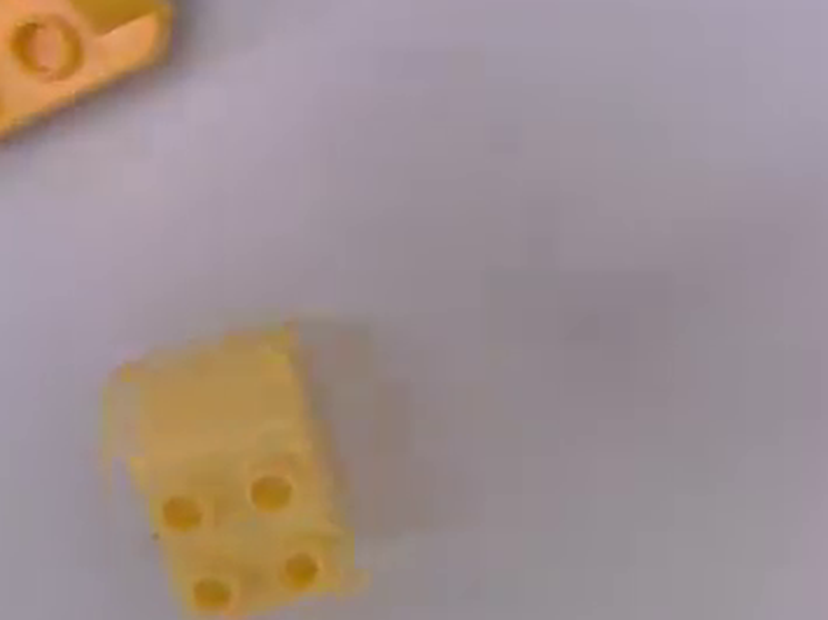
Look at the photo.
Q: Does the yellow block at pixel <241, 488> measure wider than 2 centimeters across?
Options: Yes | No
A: Yes
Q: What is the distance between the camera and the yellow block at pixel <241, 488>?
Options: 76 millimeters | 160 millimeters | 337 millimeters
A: 160 millimeters
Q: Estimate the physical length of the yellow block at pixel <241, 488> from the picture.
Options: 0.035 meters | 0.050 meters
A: 0.050 meters
